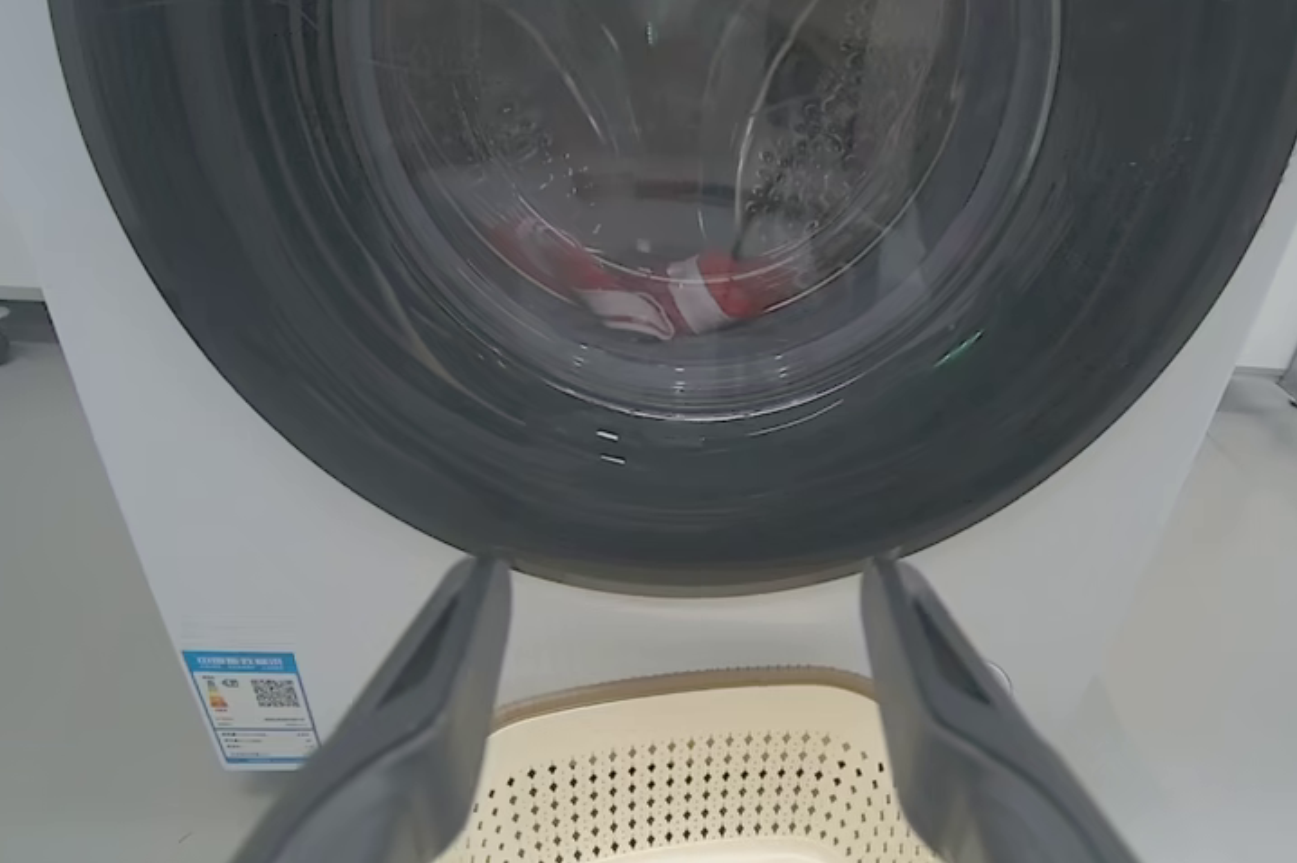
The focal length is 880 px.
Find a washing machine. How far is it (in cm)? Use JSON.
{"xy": [640, 163], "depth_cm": 44.3}
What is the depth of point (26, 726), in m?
0.60
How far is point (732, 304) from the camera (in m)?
0.47
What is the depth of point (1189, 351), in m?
0.43
